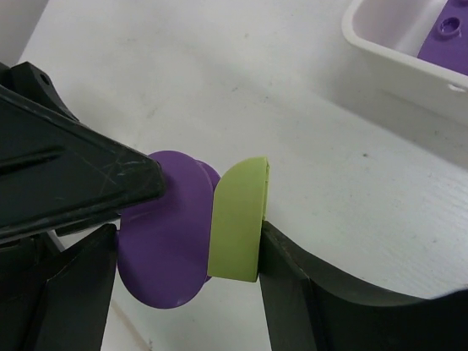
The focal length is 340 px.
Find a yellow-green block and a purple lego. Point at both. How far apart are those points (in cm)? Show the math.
Yellow-green block: pixel (240, 203), depth ≈ 12.5 cm
Purple lego: pixel (444, 48), depth ≈ 15.2 cm
Offset across the image ≈ 12.0 cm
Depth offset = 15.2 - 12.5 = 2.7 cm
Total distance = √(offset across the image² + depth offset²) = √(12.0² + 2.7²) = 12.3 cm
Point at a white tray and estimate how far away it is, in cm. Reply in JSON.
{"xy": [388, 21], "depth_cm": 18.2}
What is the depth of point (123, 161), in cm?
11.1
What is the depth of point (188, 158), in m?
0.131
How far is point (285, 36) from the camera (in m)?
0.246
